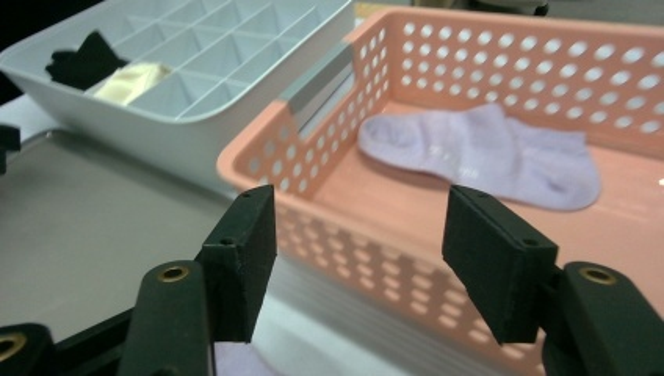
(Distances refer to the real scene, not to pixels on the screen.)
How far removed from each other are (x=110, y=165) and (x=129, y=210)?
0.245 ft

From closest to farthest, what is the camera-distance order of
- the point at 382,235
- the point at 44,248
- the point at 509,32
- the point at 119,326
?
1. the point at 119,326
2. the point at 382,235
3. the point at 509,32
4. the point at 44,248

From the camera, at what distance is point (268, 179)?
20.8cm

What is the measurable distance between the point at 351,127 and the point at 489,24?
125 millimetres

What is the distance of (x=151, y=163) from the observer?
30.6 centimetres

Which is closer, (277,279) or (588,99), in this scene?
(277,279)

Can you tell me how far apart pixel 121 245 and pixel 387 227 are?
0.652 ft

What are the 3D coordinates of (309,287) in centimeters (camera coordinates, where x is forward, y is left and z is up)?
(21.3, 1.4, -6.2)

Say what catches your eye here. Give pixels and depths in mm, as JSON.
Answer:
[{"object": "basket", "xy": [376, 274], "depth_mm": 169}]

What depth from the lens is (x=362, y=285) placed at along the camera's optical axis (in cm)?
19.2

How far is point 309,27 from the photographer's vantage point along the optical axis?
36.8 centimetres

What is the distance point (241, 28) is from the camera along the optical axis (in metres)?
0.37

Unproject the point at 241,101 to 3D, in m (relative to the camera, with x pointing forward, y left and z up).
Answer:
(0.230, 0.060, 0.059)

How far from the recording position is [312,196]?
0.26 metres

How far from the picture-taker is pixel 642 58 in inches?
8.32

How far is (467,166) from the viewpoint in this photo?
0.831ft

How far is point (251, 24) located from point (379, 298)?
32.9 cm

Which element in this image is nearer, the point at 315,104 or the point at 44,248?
the point at 315,104
